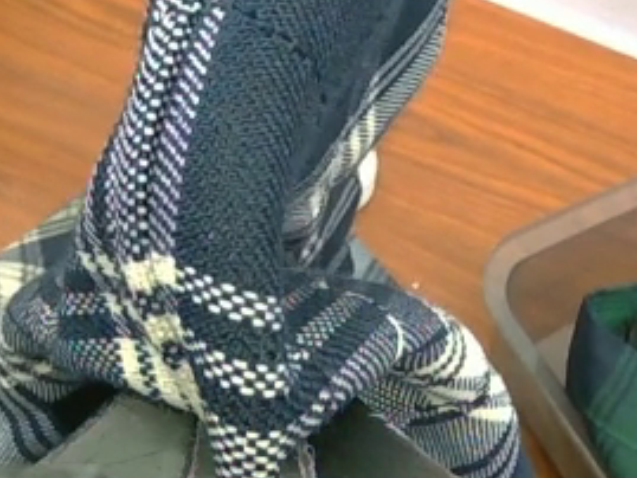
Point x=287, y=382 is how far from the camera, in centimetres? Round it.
9 centimetres
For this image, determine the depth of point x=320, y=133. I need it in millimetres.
101 millimetres
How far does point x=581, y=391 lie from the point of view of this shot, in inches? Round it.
18 inches
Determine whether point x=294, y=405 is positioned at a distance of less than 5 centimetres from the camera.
nope
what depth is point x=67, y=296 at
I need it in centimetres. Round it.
10 centimetres
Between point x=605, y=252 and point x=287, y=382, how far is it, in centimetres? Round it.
49 centimetres
